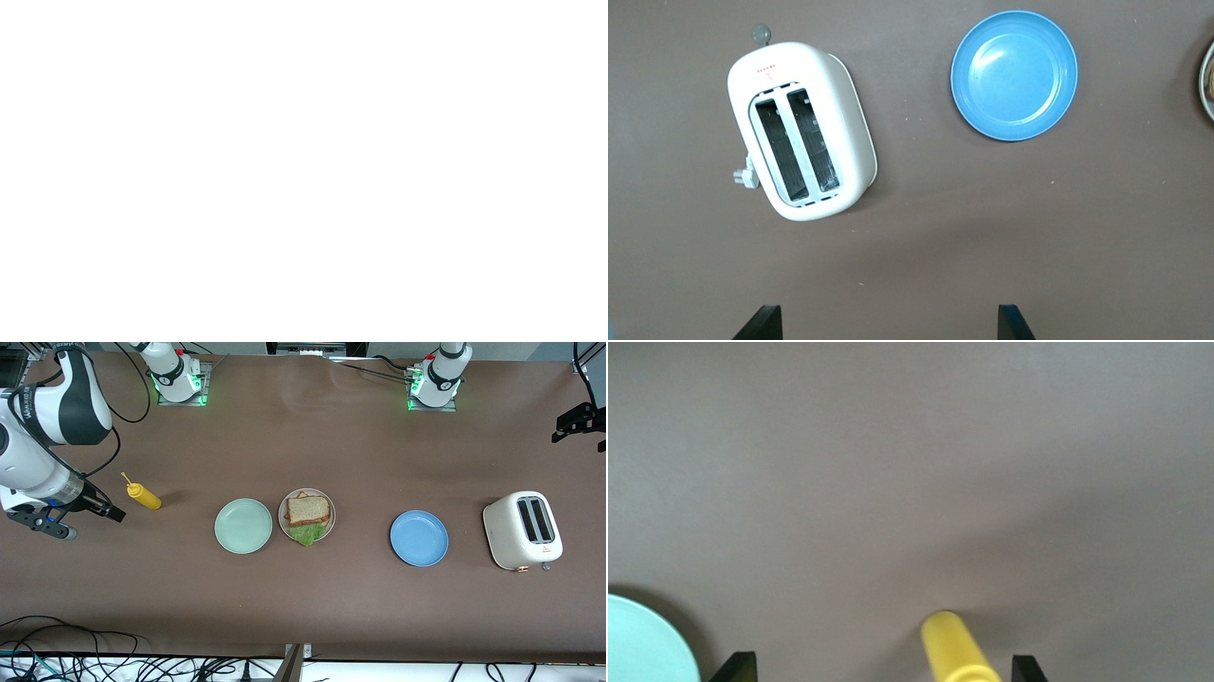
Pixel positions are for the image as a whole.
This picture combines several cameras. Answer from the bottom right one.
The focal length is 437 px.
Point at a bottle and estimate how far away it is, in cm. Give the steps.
Location: (959, 669)
Opposite edges: (934, 680), (989, 662)
Apparent size = √((989 - 934)² + (680 - 662)²) = 58 px
Actual size ≈ 4.9 cm
Distance from the camera = focal length × actual size / apparent size = 437 × 4.9 / 58 = 36.9 cm
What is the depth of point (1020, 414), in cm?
46.0
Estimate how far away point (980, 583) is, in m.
0.472
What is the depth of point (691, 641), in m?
0.440
